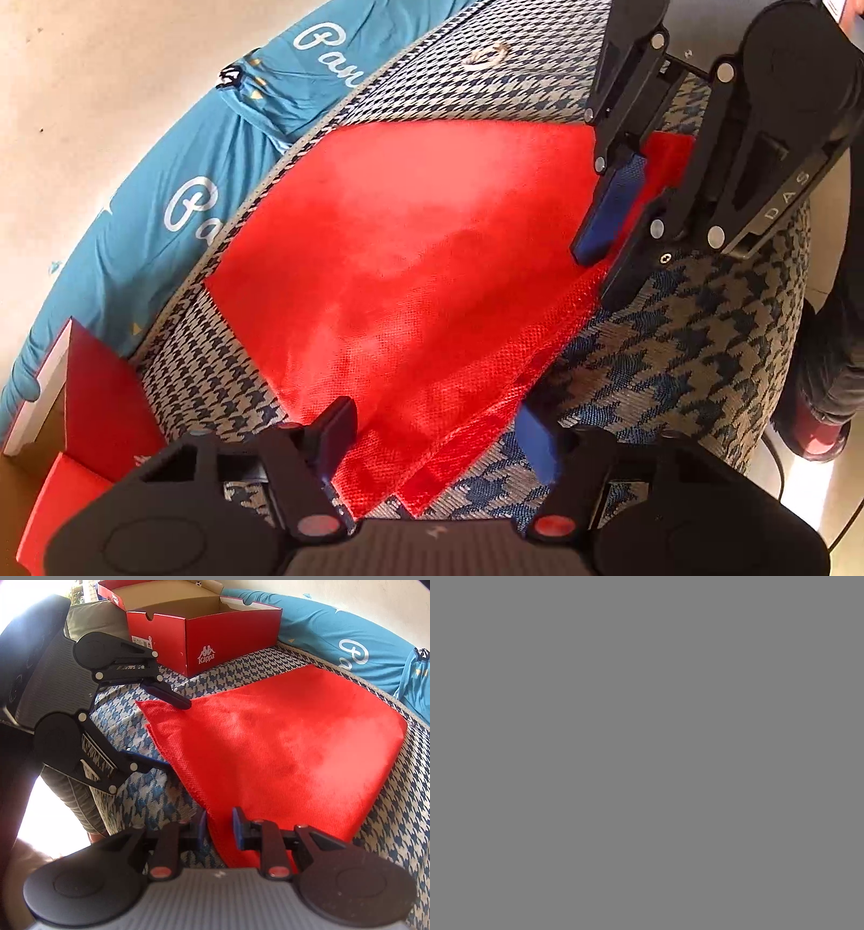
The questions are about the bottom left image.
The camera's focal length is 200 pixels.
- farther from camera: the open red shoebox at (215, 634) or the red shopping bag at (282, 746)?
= open red shoebox
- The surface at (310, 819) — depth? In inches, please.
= 6.0
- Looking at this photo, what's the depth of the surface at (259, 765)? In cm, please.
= 20.0
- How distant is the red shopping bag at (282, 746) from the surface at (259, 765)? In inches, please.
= 1.6
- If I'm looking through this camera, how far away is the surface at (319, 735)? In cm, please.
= 23.1
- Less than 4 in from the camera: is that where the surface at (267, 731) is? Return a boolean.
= false
